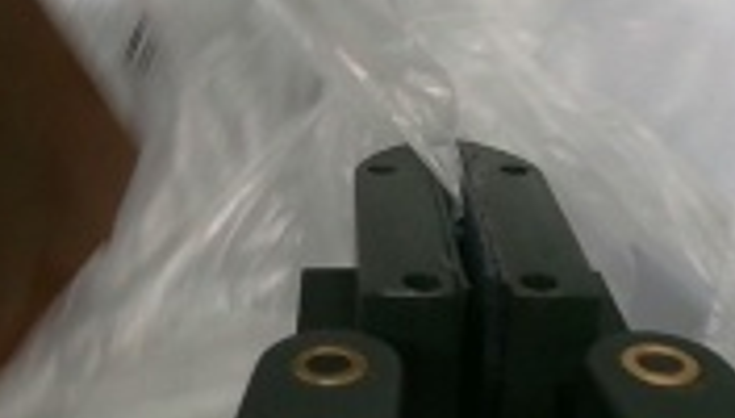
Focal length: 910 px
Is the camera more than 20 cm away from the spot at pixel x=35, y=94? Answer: no
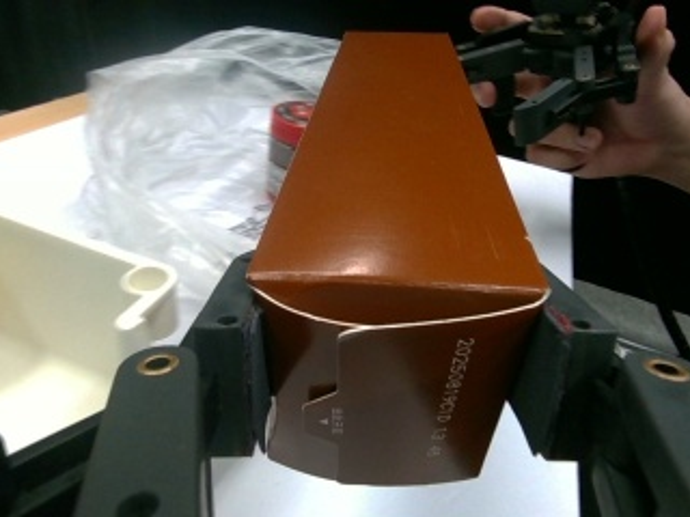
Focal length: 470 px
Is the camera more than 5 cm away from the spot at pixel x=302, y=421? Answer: yes
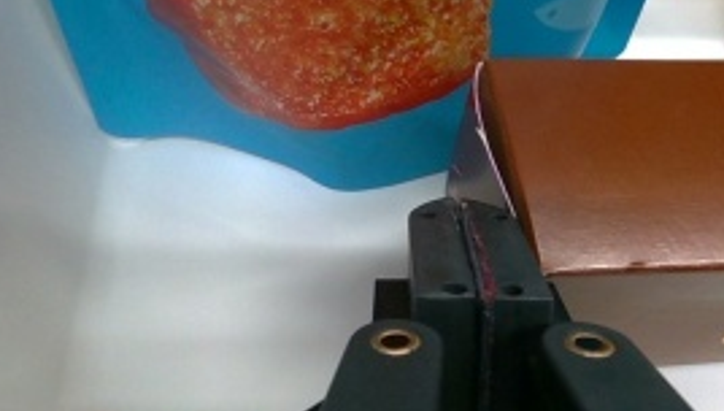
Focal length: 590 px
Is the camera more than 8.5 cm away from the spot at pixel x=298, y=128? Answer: yes
